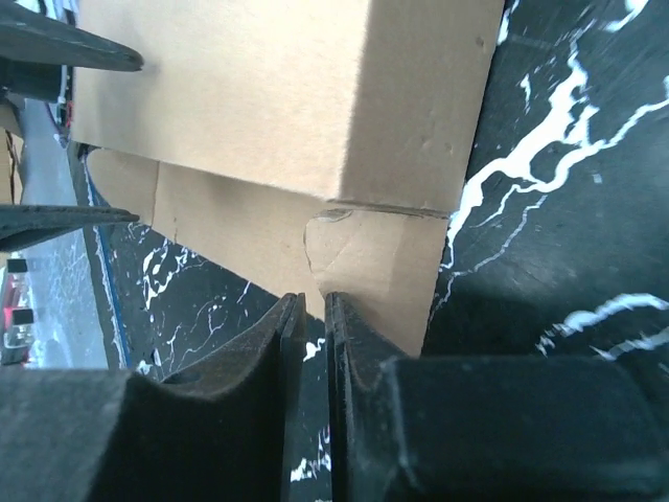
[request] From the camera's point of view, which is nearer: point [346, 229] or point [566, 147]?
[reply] point [566, 147]
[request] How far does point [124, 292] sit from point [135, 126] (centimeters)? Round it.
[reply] 25 centimeters
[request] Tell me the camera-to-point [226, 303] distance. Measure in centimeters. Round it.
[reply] 26 centimeters
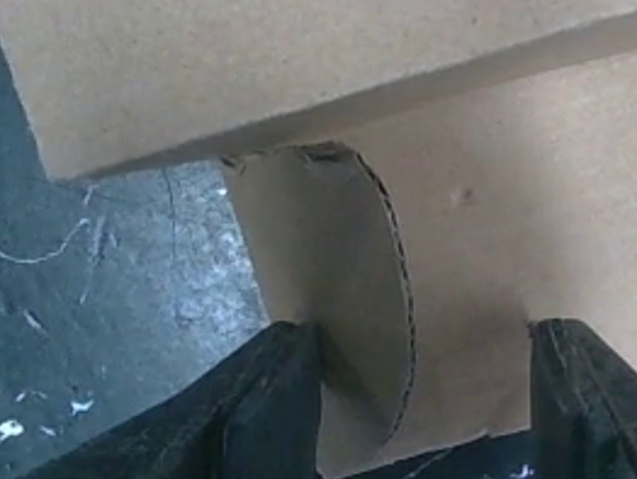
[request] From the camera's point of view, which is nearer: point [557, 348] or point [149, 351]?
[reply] point [557, 348]
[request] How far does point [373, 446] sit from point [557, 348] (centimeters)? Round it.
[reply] 5 centimeters
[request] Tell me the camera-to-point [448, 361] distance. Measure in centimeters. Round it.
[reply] 15 centimeters
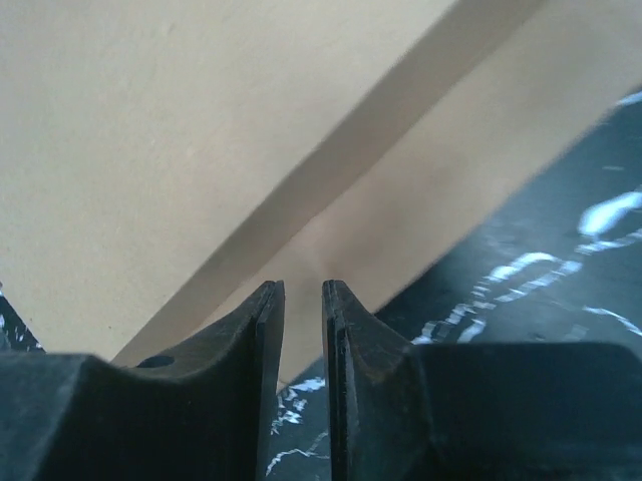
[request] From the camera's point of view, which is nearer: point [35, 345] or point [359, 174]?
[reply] point [359, 174]
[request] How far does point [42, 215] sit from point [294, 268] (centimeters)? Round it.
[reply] 12 centimeters
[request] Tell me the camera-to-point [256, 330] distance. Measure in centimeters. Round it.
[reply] 10 centimeters
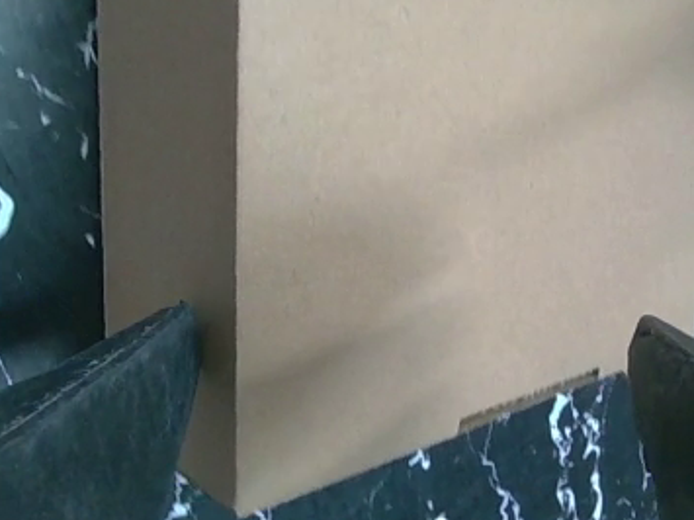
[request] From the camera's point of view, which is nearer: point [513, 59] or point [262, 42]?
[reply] point [262, 42]
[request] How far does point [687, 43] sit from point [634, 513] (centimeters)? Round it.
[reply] 26 centimeters
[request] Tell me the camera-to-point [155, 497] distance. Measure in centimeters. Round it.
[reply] 13 centimeters
